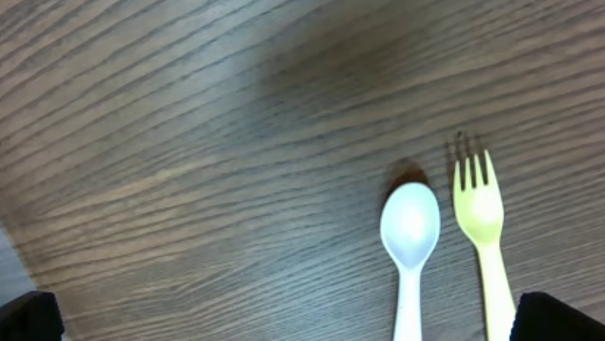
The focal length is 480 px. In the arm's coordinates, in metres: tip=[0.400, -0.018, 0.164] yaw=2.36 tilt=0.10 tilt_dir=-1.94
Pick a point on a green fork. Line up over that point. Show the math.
Green fork: pixel (477, 199)
Where the gripper would land: (293, 104)
Error right in the image ≈ 0.101 m
Error up in the image ≈ -0.049 m
Image right, in the arm's axes = (cos(yaw), sin(yaw)) = (cos(2.36), sin(2.36)) = (-0.710, 0.704)
Image up, in the arm's axes = (-sin(yaw), cos(yaw)) = (-0.704, -0.710)
Move = error right * image right + error up * image up = 0.101 * (-0.710, 0.704) + (-0.049) * (-0.704, -0.710) = (-0.037, 0.106) m
Target = tip + move = (0.400, -0.018) + (-0.037, 0.106) = (0.363, 0.088) m
Length of the move = sqrt((-0.037)^2 + 0.106^2) = 0.112 m
Already lined up (within 0.02 m)? 0.112 >= 0.02, so no
